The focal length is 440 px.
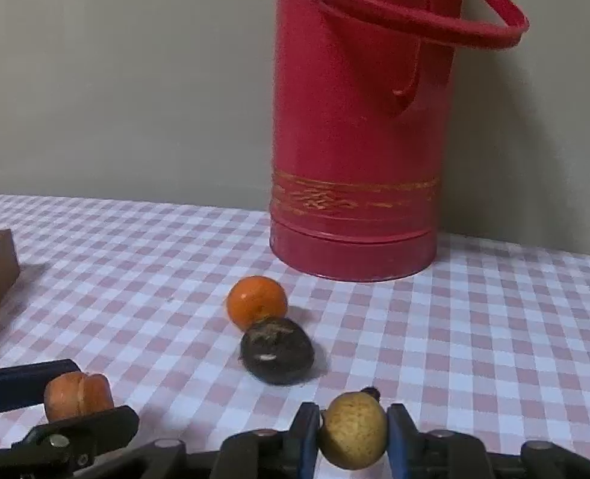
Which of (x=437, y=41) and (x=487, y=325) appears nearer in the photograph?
(x=437, y=41)

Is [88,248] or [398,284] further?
[88,248]

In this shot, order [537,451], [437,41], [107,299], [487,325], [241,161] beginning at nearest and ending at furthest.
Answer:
1. [537,451]
2. [437,41]
3. [487,325]
4. [107,299]
5. [241,161]

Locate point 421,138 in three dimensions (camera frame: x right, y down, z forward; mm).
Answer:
(90, -76, 316)

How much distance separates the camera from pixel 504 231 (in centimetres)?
44.5

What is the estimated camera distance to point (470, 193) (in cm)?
44.3

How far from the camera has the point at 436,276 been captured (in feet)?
1.180

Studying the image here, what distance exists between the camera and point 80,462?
13.3cm

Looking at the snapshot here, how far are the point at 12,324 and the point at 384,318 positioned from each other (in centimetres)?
29.0

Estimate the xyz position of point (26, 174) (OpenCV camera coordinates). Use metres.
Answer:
(-0.439, -0.121, 0.635)

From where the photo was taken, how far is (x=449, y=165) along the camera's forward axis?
0.439m

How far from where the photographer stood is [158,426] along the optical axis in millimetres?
217

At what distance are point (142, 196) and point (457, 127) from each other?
399 millimetres

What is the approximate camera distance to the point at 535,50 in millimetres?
368

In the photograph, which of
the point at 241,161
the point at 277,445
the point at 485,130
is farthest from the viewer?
the point at 241,161

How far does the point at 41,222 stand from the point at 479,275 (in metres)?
0.489

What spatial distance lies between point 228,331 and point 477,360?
0.165 metres

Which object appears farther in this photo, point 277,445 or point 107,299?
point 107,299

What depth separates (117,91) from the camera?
530mm

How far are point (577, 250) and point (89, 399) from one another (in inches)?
18.74

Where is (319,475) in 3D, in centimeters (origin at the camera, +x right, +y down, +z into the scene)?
(0.9, 10.9, 18.8)

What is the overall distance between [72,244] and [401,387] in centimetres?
36.1

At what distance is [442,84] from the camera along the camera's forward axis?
26.6cm
